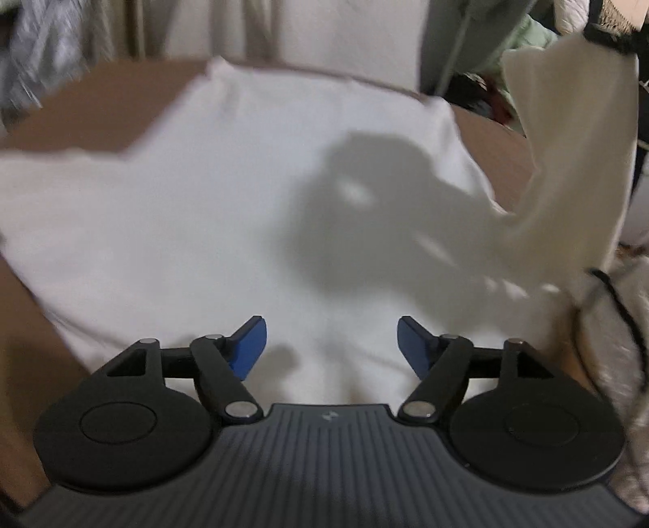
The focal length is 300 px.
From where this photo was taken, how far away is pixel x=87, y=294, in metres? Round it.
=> 0.22 m
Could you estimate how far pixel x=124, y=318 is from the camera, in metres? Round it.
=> 0.22 m
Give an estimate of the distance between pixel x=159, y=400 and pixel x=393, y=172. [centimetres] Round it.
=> 41 cm
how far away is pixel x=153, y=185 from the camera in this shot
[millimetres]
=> 315 mm
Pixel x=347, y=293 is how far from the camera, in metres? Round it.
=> 0.29 m
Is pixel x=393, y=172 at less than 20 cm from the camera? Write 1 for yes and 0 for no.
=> 0
